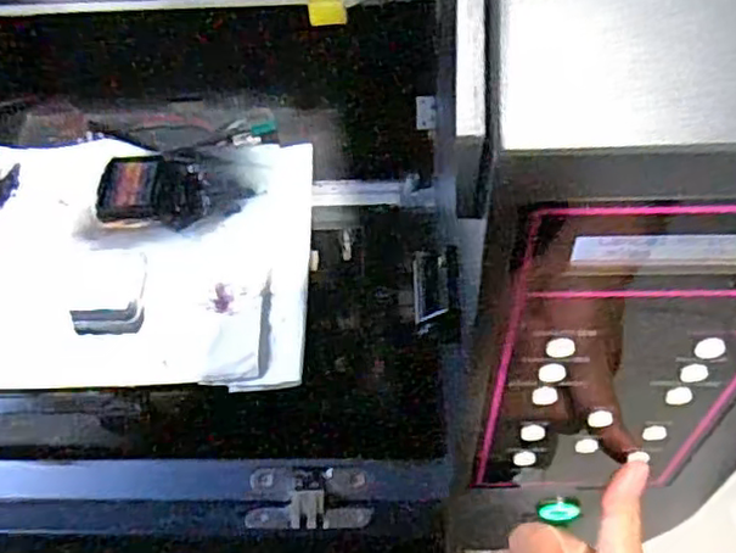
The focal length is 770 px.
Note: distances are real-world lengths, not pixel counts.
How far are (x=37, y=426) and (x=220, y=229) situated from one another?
0.196m

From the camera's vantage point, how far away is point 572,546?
1.201 feet

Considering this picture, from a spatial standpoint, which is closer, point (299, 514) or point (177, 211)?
point (299, 514)

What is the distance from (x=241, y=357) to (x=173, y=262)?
7.6 cm

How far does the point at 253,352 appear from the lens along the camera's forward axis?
0.432 m

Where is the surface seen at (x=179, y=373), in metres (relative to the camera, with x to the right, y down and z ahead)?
(-0.104, 0.053, 0.424)

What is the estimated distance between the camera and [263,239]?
472 millimetres

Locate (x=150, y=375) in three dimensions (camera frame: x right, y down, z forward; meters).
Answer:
(-0.119, 0.054, 0.421)

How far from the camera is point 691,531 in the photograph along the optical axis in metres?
1.328

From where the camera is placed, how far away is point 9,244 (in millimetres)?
480

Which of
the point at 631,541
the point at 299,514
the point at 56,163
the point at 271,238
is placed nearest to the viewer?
the point at 631,541

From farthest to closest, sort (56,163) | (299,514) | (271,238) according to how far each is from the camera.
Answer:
(56,163) → (271,238) → (299,514)

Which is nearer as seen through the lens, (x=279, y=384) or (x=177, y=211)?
(x=279, y=384)

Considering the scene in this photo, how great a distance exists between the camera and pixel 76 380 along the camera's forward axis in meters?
0.420

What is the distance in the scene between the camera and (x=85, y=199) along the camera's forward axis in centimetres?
50.3

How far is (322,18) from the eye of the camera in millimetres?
450

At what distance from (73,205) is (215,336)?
14.6 centimetres

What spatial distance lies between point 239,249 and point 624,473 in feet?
0.820

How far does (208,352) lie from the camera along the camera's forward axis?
43.0cm

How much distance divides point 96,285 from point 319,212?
172mm

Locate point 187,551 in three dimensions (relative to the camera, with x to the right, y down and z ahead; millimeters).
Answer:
(-259, 395, 1112)
